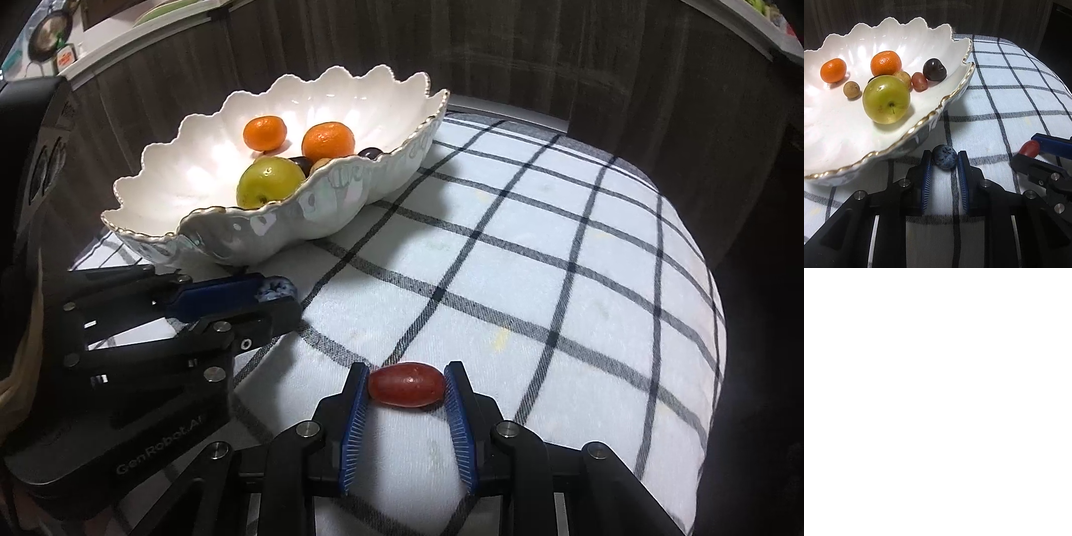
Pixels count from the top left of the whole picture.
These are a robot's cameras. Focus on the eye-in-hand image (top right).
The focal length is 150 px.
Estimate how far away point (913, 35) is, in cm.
21.8
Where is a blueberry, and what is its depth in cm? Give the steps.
Position in the image: (944, 157)
Opposite edges: (944, 144), (944, 170)
Apparent span = 170 - 144 = 26 px
Physical span: about 2.2 cm
Distance from the camera = focal length * physical span / apparent span = 150 * 2.2 / 26 = 12.7 cm
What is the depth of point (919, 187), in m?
0.077
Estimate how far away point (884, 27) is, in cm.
22.1
